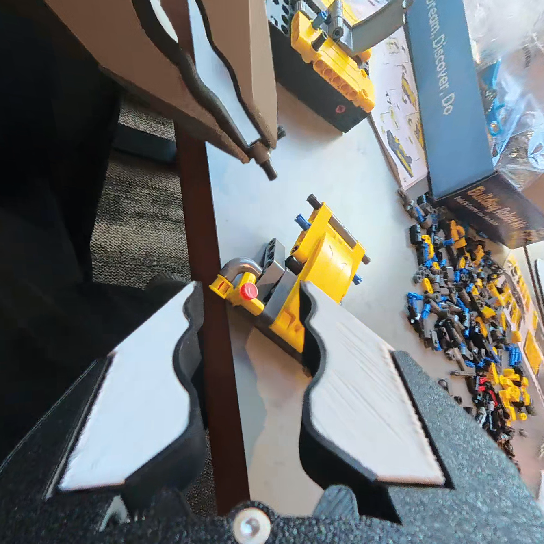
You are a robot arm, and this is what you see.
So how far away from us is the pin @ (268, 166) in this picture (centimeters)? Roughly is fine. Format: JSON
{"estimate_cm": 15}
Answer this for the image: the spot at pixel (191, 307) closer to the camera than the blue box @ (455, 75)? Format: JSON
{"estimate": true}
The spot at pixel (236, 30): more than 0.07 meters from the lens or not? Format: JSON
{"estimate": true}
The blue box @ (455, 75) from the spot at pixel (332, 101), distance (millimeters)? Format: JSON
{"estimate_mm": 195}
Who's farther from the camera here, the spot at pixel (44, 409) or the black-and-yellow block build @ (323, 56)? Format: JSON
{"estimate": "black-and-yellow block build @ (323, 56)"}
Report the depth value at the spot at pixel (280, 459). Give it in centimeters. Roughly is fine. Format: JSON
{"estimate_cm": 15}
